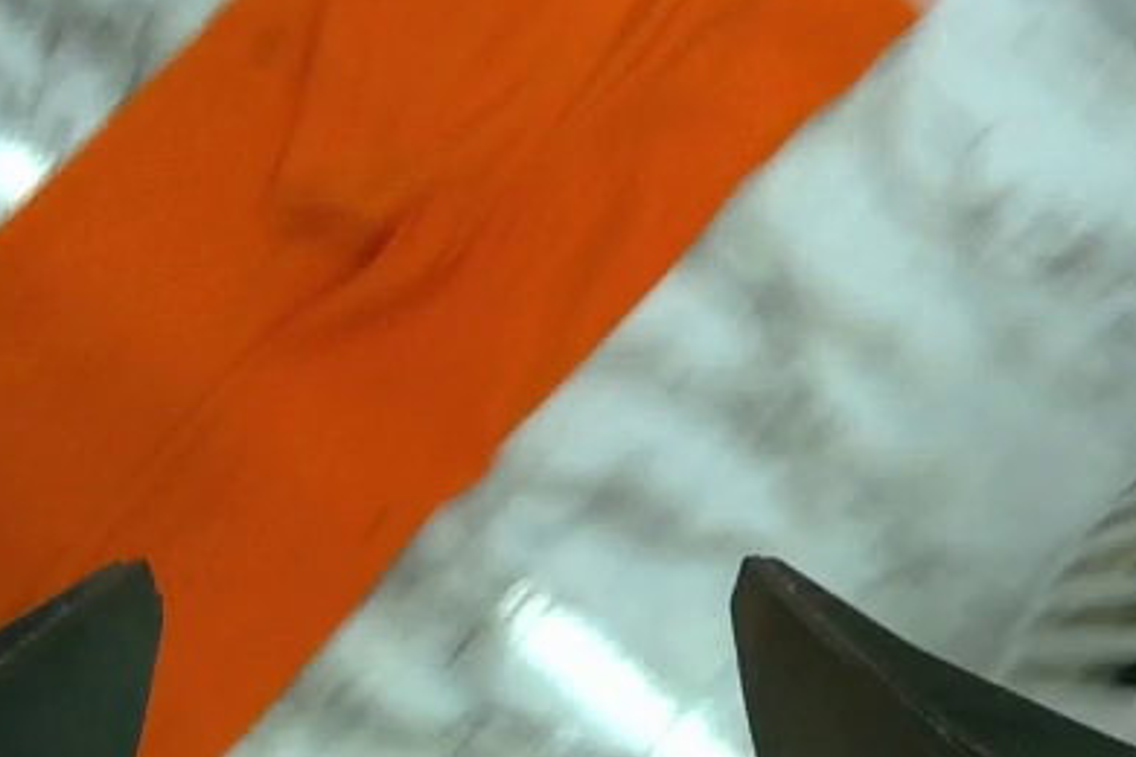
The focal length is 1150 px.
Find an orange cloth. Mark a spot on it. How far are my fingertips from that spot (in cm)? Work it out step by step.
Where the fingertips would meet: pixel (441, 588), depth ≈ 14.9 cm
Orange cloth: pixel (278, 315), depth ≈ 44.0 cm
Ahead = object depth - fingertip depth = 44.0 - 14.9 = 29.1 cm
Right of the fingertips ≈ -7.5 cm
Down from the fingertips ≈ -6.6 cm
Distance = √(ahead² + right² + down²) = √(29.1² + (-7.5)² + (-6.6)²) = 30.8 cm
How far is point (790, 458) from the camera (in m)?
0.460
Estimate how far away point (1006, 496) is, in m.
0.465
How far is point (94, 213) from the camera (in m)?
0.443
